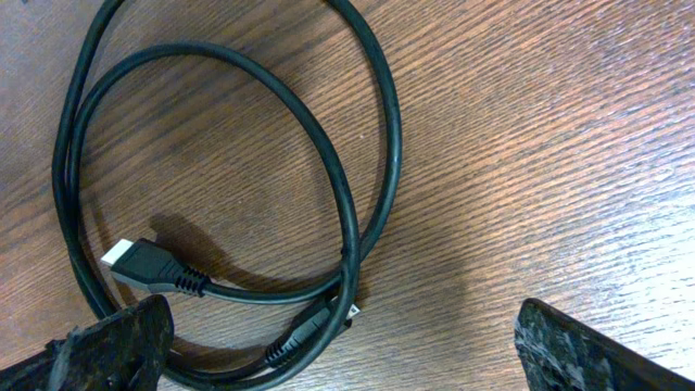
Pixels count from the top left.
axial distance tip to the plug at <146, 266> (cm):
6.0
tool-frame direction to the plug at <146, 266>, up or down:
down
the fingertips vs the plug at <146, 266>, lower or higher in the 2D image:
lower
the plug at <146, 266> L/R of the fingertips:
left
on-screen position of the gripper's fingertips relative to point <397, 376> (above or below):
above
